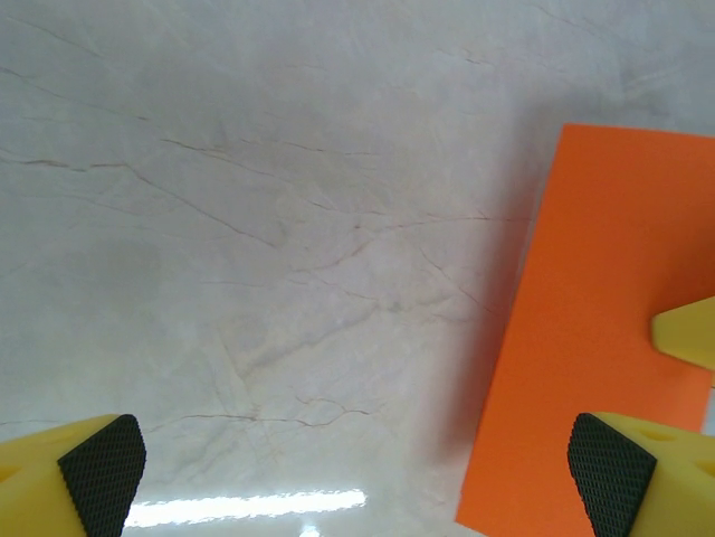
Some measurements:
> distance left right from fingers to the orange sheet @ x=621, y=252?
4.8 inches right
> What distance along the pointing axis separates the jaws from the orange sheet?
about 4.4 inches
